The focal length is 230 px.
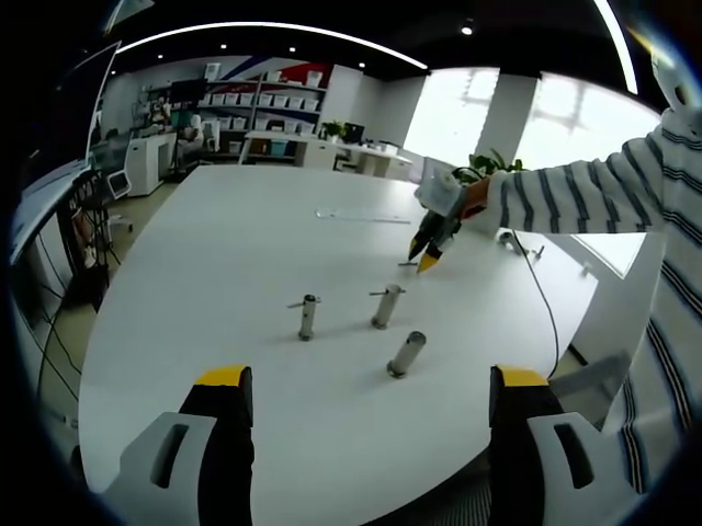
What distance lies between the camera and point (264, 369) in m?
0.214

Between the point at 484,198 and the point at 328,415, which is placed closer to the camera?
the point at 328,415

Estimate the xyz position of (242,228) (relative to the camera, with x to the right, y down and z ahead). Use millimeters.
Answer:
(-262, -82, 434)

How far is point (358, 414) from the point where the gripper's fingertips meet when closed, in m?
0.125

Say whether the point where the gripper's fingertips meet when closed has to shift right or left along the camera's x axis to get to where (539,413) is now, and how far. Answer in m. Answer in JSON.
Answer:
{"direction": "right", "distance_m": 0.061}

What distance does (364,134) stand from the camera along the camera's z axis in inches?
196.31

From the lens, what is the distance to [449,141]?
306.0 centimetres

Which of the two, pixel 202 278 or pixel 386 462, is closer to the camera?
pixel 386 462

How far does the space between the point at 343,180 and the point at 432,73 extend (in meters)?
4.065

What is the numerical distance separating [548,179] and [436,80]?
4370 mm

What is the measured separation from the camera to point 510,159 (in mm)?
2129

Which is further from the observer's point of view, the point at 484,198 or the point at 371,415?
the point at 484,198

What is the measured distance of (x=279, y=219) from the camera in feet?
1.654

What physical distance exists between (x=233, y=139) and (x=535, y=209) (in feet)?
17.241

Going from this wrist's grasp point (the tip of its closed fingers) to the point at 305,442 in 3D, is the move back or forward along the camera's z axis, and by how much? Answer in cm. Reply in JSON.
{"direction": "forward", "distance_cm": 4.7}

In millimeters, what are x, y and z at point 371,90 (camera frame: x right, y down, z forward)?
(87, -4183, 4309)

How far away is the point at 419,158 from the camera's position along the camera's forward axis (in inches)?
142.13

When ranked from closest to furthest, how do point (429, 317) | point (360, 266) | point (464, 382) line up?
point (464, 382) < point (429, 317) < point (360, 266)

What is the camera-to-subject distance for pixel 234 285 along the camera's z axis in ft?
0.983

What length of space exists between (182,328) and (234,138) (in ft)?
16.800

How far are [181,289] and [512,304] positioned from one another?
0.647m

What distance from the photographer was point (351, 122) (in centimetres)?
461.6

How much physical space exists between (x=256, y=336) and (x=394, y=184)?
3.615 ft

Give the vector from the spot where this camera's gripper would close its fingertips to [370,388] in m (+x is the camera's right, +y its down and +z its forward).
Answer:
(-0.001, 0.075, 0.116)

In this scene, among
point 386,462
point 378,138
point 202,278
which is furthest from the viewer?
point 378,138

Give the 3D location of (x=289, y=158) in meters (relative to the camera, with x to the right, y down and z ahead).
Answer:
(-1.635, -2.278, 4.259)

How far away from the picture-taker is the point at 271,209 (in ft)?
1.772
